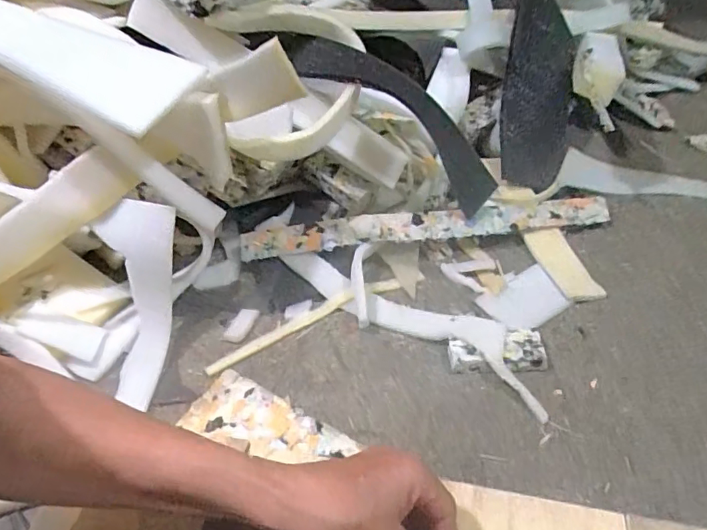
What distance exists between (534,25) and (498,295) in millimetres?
469

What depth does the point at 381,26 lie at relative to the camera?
0.758 meters

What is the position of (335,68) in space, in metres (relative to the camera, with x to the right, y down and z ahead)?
(-0.023, -0.242, 0.630)

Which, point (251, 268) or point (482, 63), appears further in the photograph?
point (482, 63)

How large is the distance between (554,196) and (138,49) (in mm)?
574

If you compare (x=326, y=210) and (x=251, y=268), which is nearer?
(x=251, y=268)

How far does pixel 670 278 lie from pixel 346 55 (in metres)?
0.496

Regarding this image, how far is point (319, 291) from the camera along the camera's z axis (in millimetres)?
646

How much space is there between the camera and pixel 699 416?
0.507 meters

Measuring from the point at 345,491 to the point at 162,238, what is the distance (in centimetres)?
35.8

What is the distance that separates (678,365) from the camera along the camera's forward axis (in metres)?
0.558

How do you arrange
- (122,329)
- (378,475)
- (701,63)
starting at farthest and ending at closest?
(701,63)
(122,329)
(378,475)

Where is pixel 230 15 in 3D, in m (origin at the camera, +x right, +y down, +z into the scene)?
(-0.142, -0.286, 0.589)

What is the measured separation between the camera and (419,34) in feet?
2.613

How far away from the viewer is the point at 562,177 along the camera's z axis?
0.759 m

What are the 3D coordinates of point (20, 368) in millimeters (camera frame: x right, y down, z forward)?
(-208, 65, 320)

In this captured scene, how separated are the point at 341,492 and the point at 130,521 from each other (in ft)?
0.622

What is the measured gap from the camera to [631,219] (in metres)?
0.749

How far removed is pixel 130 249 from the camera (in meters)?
0.560

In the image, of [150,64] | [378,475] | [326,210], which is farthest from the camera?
[326,210]

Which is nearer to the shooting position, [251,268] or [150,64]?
[150,64]

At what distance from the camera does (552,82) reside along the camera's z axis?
32.77 inches

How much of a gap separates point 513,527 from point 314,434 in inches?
7.39
